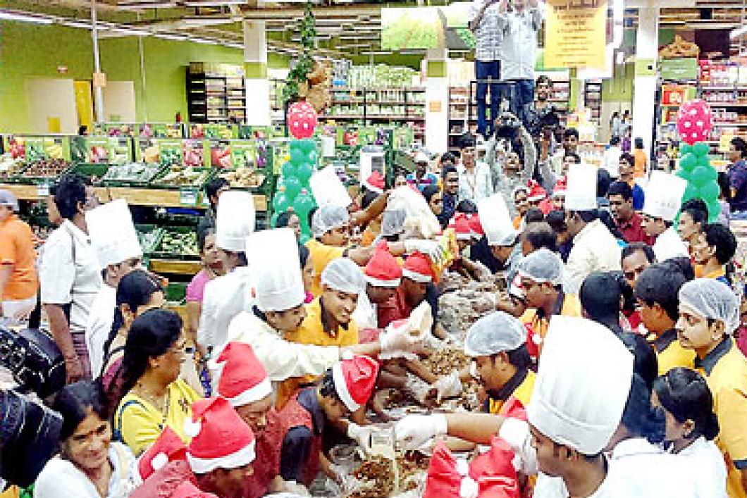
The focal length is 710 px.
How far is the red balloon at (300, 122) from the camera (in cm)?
587.1
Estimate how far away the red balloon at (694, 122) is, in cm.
548.4
